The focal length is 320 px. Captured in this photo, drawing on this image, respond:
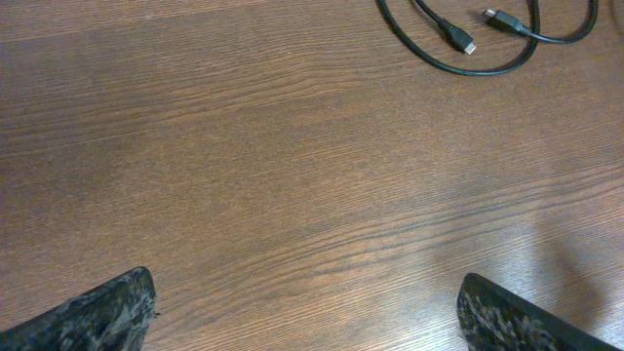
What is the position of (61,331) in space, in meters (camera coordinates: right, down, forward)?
(-0.048, 0.030, 0.060)

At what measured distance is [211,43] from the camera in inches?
11.68

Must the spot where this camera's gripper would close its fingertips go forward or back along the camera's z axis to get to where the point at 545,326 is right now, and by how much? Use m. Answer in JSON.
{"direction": "back", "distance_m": 0.031}

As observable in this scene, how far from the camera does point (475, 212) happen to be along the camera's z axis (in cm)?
30.1

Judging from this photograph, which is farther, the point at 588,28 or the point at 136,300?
the point at 588,28

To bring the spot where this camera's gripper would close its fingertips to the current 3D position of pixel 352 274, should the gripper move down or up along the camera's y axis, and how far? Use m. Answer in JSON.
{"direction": "down", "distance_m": 0.052}

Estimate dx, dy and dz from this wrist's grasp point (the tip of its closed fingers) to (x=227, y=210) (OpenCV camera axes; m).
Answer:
(-0.072, -0.005, 0.176)

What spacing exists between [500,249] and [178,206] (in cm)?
29.6

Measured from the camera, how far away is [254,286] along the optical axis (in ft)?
0.862

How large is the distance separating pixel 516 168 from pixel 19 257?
0.444 m

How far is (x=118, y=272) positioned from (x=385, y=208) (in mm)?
230

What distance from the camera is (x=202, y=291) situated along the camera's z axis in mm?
256

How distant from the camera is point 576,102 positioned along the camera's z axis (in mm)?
340

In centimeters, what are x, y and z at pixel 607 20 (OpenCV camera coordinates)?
(34.5, -18.1, 36.7)

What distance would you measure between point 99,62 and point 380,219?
0.288 metres

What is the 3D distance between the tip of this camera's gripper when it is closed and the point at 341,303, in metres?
0.191

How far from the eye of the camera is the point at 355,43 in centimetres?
31.7

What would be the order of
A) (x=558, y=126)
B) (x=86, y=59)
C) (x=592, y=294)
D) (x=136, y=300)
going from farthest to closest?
1. (x=558, y=126)
2. (x=592, y=294)
3. (x=86, y=59)
4. (x=136, y=300)

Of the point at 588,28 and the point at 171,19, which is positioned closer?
the point at 171,19

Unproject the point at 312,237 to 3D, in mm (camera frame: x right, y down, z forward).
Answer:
(0, 53, 276)

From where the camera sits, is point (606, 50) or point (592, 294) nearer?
point (592, 294)

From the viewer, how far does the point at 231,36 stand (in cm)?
30.1

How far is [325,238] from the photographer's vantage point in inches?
10.93

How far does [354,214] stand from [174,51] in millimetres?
223

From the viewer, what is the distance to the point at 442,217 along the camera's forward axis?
29.6 cm

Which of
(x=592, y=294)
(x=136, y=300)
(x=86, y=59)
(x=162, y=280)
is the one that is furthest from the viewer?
(x=592, y=294)

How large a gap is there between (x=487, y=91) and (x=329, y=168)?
7.45 inches
